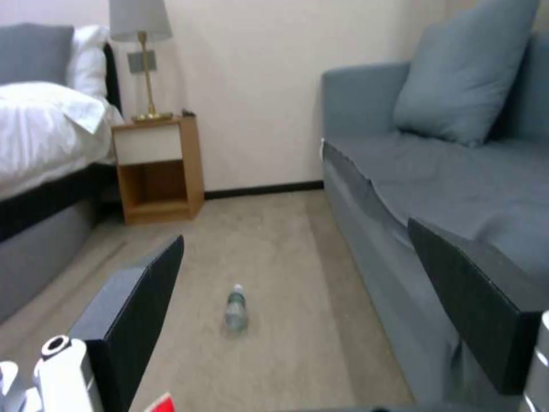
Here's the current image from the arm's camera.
Question: Which is farther out, the bottle at <235, 309> or pixel <161, 70>?
Answer: pixel <161, 70>

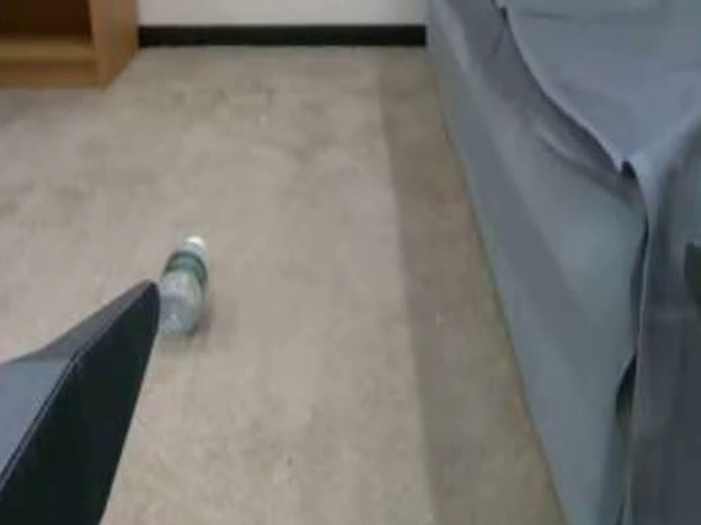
Question: Which is farther out, pixel <203, 379> or pixel <15, 200>?
Answer: pixel <15, 200>

